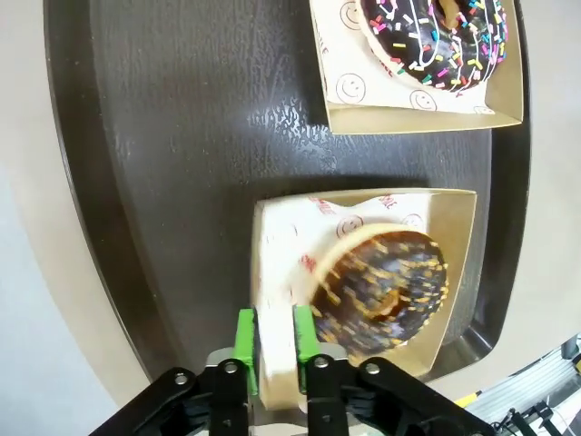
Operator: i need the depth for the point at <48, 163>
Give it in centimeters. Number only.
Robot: 16.8
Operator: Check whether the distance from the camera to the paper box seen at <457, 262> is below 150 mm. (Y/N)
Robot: N
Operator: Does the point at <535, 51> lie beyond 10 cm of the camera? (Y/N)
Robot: Y
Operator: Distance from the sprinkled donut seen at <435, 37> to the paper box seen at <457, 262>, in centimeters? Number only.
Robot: 14.1
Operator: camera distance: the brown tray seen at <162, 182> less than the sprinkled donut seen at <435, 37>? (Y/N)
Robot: N
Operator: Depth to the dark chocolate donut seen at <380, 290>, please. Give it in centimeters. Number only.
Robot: 18.6
